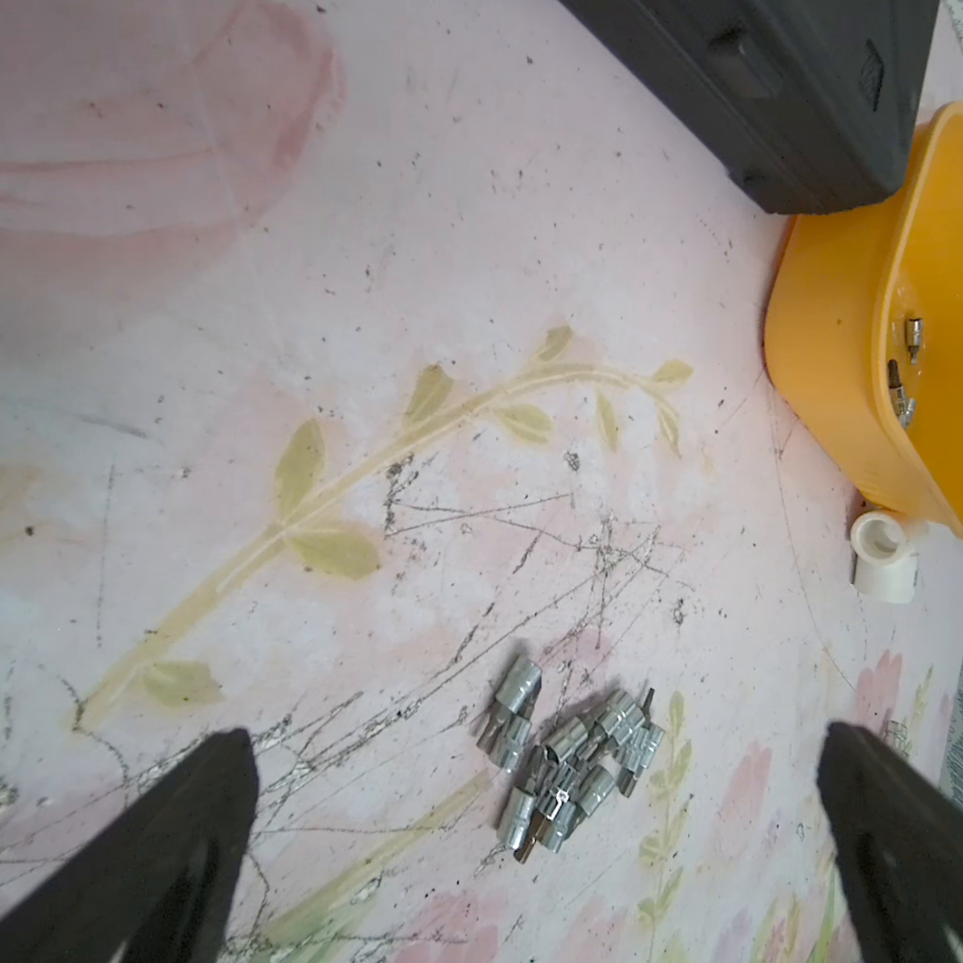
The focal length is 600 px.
Query: Determine whether the black case @ [766, 6] must move left or right to become horizontally centred in the image.
(1) left
(2) right
Result: (1)
Query: relative to the small white cylinder @ [885, 551], is the black case @ [766, 6] down or up in the photo
(1) down
(2) up
Result: (2)
Query: Tell me: which way should the gripper move sideways to line up with the small white cylinder @ [885, 551], left or right?
(1) right
(2) left
Result: (1)
Query: Picture the gripper moving 3 inches forward the way it points: would its fingertips end up past the black case @ [766, 6]?
(1) No
(2) Yes
Result: (1)
Query: Destination is the black case @ [766, 6]. Moving the small white cylinder @ [885, 551] there: closer to the camera or farther from the camera?
(1) farther
(2) closer
Result: (2)
